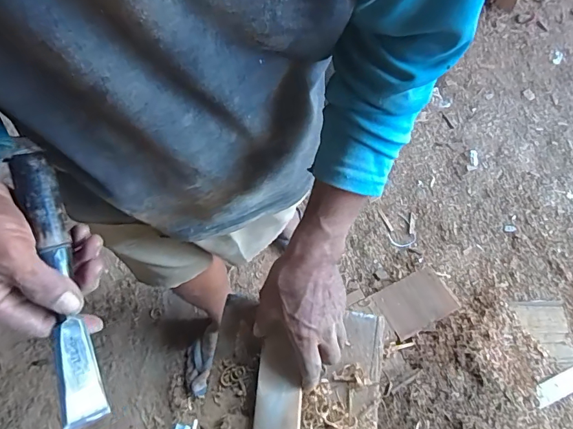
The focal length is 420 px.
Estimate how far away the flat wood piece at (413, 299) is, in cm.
111.2
